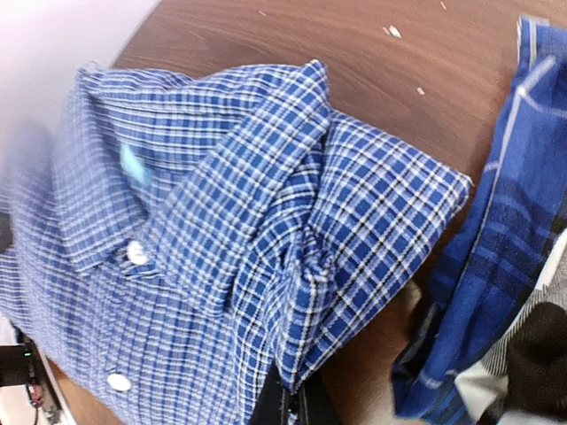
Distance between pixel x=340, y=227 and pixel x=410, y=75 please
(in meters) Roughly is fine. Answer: 0.14 meters
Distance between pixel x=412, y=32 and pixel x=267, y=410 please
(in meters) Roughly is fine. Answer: 0.22 meters
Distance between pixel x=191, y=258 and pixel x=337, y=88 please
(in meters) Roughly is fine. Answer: 0.14 meters
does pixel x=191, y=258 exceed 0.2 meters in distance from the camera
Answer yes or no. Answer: no
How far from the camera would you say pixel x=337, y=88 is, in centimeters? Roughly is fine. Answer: 19 centimeters
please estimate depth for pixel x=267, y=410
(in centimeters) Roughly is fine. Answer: 6 centimeters
